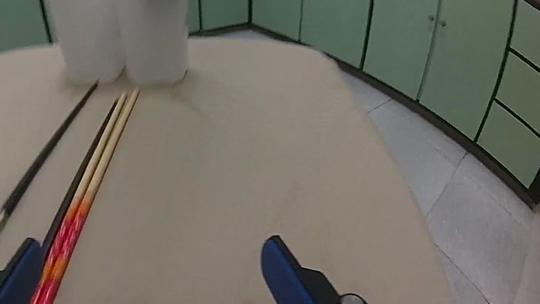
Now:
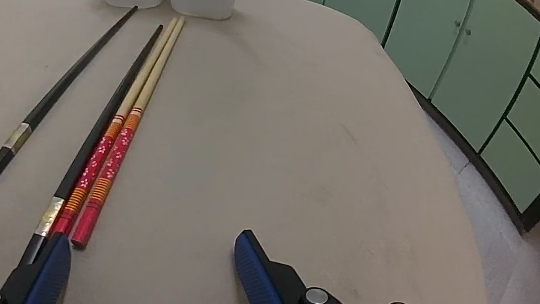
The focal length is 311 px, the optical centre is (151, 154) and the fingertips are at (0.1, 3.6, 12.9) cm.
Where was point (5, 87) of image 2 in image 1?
out of view
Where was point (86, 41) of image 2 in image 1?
[53, 124]
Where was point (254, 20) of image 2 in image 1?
[208, 78]
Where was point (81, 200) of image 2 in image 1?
[46, 276]
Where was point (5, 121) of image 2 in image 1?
out of view
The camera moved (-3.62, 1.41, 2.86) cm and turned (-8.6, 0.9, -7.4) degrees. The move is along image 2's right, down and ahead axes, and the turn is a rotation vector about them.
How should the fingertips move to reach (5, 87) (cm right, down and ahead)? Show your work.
In image 1: out of view, so can't triangulate
Depth ≈ 20.2 cm
Right of the camera ≈ -10.5 cm
Down from the camera ≈ -4.8 cm
Offset = (right, down, depth) - fingertips = (-10.5, -4.8, 20.2) - (0.1, 3.6, 12.9) = (-10.6, -8.4, 7.3) cm
Would the fingertips close on that exact spot? no
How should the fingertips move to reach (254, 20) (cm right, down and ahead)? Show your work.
In image 1: (208, 78)
Lens distortion: too large to triangulate
Depth ≈ 28.9 cm
Right of the camera ≈ 10.7 cm
Down from the camera ≈ -13.9 cm
Offset = (right, down, depth) - fingertips = (10.7, -13.9, 28.9) - (0.1, 3.6, 12.9) = (10.6, -17.5, 16.0) cm
Would the fingertips close on that exact spot? no
